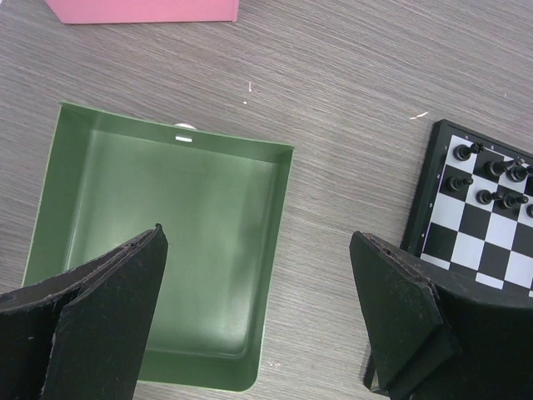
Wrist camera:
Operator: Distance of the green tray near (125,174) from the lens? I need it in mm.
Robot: About 304mm.
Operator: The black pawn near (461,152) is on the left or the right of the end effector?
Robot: Right.
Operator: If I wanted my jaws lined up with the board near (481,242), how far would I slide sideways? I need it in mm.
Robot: Right 225mm.
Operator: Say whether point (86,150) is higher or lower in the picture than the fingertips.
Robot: Higher.
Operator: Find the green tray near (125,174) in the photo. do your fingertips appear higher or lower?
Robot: Lower.
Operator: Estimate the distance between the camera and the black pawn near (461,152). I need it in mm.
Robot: About 334mm.
